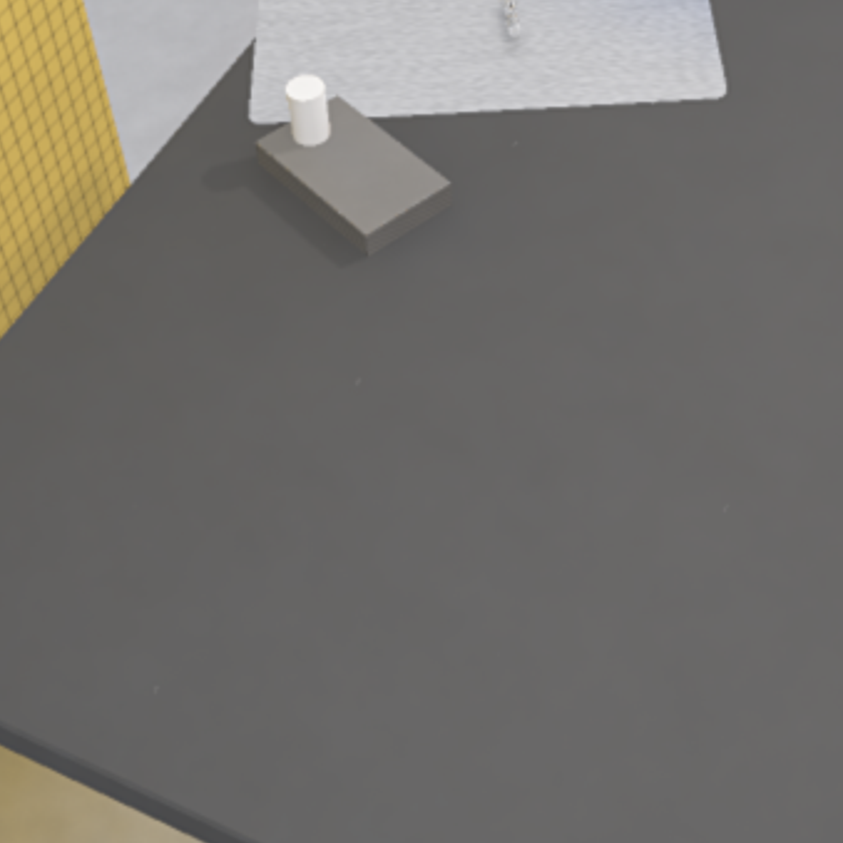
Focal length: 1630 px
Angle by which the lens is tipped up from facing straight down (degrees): 39
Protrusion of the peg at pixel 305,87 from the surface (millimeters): 35
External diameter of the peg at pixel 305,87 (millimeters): 22
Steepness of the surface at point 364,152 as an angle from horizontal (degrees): 0
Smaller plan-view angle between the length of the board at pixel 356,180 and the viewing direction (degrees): 35
